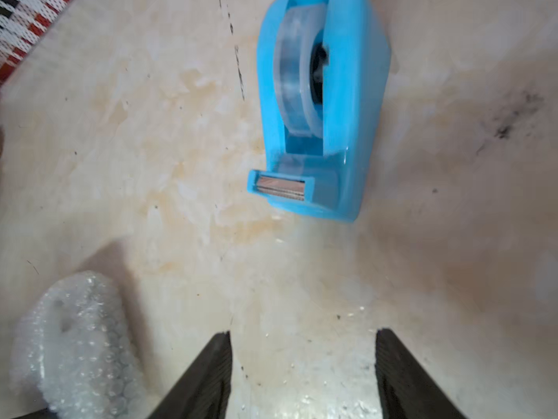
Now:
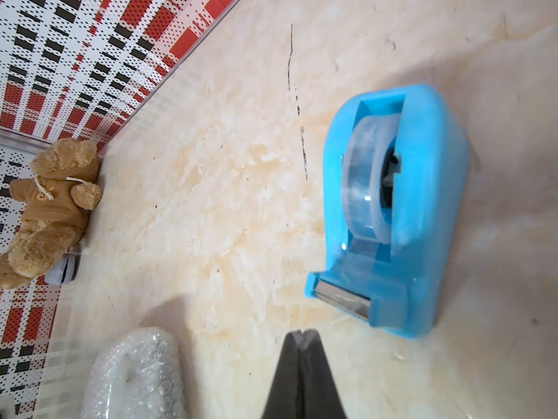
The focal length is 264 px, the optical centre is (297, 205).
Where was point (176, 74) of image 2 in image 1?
[83, 0]
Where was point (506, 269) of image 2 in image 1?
[415, 153]
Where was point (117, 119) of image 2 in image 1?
[9, 58]
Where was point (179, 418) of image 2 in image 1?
[127, 350]
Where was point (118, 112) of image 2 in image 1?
[9, 48]
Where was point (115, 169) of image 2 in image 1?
[16, 119]
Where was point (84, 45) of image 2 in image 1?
out of view
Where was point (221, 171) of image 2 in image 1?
[151, 104]
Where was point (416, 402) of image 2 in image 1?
[346, 277]
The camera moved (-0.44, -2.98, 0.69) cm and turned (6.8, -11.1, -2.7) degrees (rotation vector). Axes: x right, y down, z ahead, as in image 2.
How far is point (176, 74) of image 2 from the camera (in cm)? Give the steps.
Match in image 1: (83, 0)
Lens distortion: small, but non-square pixels can throw off triangulation
Estimated depth ~ 41.6 cm
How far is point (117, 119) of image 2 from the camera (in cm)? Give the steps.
Match in image 1: (9, 58)
Lens distortion: small, but non-square pixels can throw off triangulation
Estimated depth ~ 63.5 cm
